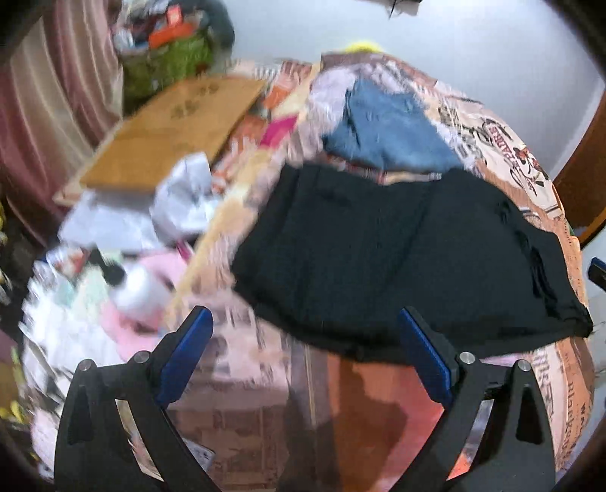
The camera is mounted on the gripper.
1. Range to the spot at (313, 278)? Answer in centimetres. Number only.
17.2
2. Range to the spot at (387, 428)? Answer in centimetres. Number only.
11.2
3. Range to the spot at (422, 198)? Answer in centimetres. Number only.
24.1
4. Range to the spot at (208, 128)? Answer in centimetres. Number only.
40.3
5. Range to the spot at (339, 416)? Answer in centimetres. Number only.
12.8
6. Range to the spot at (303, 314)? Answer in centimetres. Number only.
15.6
